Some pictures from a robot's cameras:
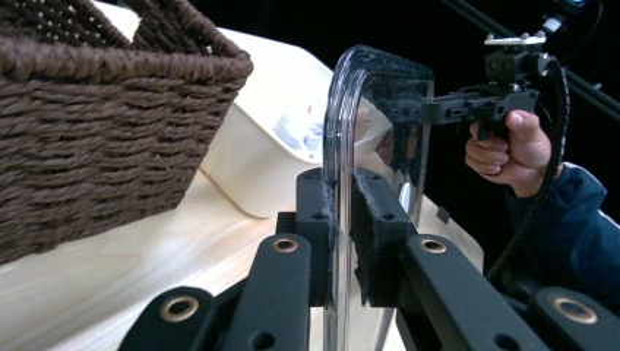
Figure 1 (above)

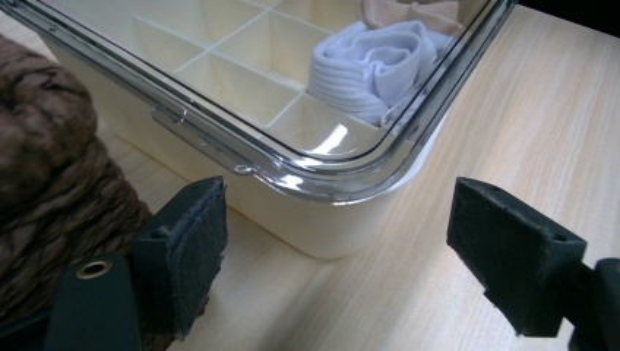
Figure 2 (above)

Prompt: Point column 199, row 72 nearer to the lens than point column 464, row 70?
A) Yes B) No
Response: B

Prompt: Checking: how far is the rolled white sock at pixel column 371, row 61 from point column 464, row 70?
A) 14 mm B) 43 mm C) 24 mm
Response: B

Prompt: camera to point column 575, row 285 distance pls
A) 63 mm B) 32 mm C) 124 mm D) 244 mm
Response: A

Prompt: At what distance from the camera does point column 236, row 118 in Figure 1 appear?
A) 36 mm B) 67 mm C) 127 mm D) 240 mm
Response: D

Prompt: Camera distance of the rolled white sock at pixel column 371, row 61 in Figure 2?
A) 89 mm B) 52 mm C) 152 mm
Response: C

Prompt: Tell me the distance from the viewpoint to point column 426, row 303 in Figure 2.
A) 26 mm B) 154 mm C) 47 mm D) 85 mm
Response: B

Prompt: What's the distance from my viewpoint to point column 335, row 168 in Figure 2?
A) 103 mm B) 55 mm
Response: A

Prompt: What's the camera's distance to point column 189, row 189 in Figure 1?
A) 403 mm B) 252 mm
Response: B

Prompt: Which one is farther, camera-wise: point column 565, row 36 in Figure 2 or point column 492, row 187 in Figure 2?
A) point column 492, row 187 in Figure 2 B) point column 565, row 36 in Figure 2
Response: B

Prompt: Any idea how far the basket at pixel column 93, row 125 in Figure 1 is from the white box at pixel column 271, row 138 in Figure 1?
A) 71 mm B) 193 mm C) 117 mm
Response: C

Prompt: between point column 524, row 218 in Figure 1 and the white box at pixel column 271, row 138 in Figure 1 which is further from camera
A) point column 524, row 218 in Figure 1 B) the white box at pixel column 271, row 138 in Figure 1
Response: A

